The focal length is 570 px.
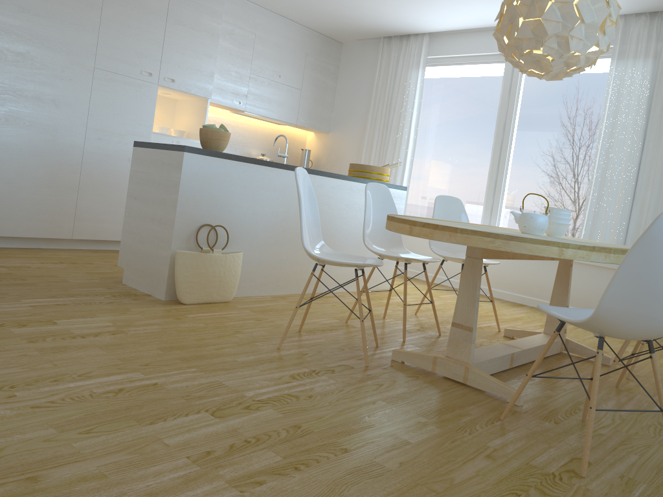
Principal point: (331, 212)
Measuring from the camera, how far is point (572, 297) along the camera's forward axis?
5.22 meters

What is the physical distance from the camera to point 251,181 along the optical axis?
3.87 meters

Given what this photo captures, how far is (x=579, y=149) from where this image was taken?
536 centimetres

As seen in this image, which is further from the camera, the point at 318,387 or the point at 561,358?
the point at 561,358

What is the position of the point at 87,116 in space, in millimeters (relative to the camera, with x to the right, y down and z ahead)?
(-2043, -805, 4791)

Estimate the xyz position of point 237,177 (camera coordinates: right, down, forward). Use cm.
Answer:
(-62, -23, 378)

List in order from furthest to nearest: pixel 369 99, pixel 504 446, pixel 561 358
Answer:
pixel 369 99 > pixel 561 358 > pixel 504 446

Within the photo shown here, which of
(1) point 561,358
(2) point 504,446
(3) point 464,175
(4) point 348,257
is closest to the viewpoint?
(2) point 504,446

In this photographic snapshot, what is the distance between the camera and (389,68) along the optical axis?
6671 millimetres

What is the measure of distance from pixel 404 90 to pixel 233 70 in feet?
6.31

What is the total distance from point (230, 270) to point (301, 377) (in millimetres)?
1371

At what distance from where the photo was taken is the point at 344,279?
15.6ft

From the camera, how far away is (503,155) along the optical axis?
19.1 feet

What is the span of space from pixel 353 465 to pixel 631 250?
1092 mm

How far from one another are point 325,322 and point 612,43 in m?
3.74

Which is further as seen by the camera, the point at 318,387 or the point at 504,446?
the point at 318,387

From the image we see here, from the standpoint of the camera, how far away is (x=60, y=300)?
10.2 feet

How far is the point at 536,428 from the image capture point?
7.29 feet

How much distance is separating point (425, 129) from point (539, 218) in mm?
3733

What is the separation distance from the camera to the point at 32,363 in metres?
2.14

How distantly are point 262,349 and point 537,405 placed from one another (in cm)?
126

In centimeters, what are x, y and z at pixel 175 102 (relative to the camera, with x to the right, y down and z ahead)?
(-165, -116, 604)

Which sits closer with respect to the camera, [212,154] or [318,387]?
[318,387]
